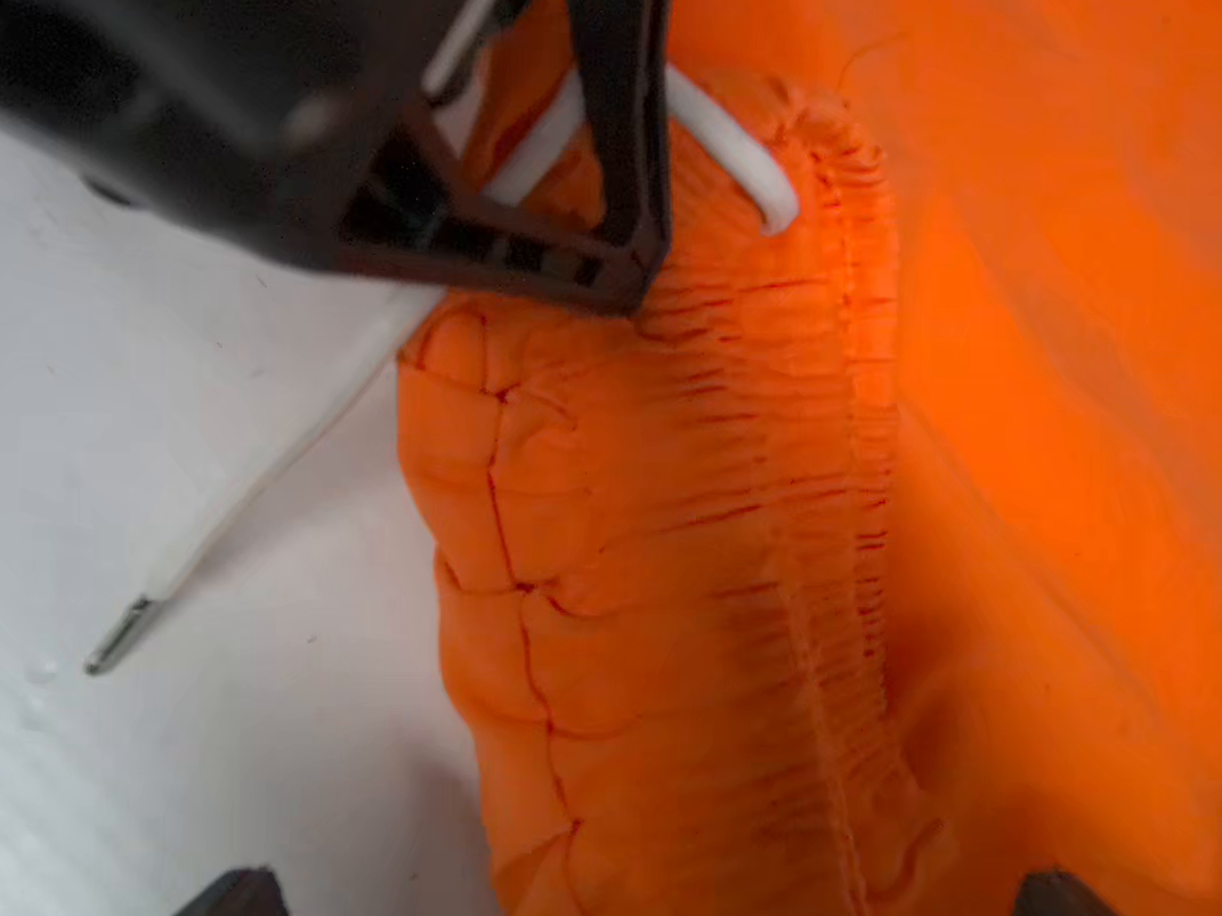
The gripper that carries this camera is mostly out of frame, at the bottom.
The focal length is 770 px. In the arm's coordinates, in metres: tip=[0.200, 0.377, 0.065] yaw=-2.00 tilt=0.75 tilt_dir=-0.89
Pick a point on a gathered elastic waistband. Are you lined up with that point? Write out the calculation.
Gathered elastic waistband: pixel (788, 531)
Going straight down, the gripper lands at: (581, 856)
Error right in the picture ≈ 0.031 m
Error up in the picture ≈ 0.048 m
Picture right, in the arm's axes = (cos(yaw), sin(yaw)) = (cos(-2.00), sin(-2.00)) = (-0.416, -0.909)
Picture up, in the arm's axes = (-sin(yaw), cos(yaw)) = (0.909, -0.416)
Move = error right × picture right + error up × picture up = 0.031 × (-0.416, -0.909) + 0.048 × (0.909, -0.416) = (0.031, -0.048) m
New position = tip + move = (0.200, 0.377) + (0.031, -0.048) = (0.231, 0.329) m
Distance to move = √(0.031² + (-0.048)²) = 0.057 m
Lined up (within 0.02 m)? 0.057 ≥ 0.02, so no
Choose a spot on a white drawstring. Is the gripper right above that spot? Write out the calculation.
White drawstring: pixel (195, 542)
Going straight down, the gripper lands at: (581, 856)
Error right in the picture ≈ -0.060 m
Error up in the picture ≈ 0.045 m
Picture right, in the arm's axes = (cos(yaw), sin(yaw)) = (cos(-2.00), sin(-2.00)) = (-0.416, -0.909)
Picture up, in the arm's axes = (-sin(yaw), cos(yaw)) = (0.909, -0.416)
Move = error right × picture right + error up × picture up = -0.060 × (-0.416, -0.909) + 0.045 × (0.909, -0.416) = (0.066, 0.036) m
New position = tip + move = (0.200, 0.377) + (0.066, 0.036) = (0.266, 0.413) m
Distance to move = √(0.066² + 0.036²) = 0.075 m
Lined up (within 0.02 m)? 0.075 ≥ 0.02, so no
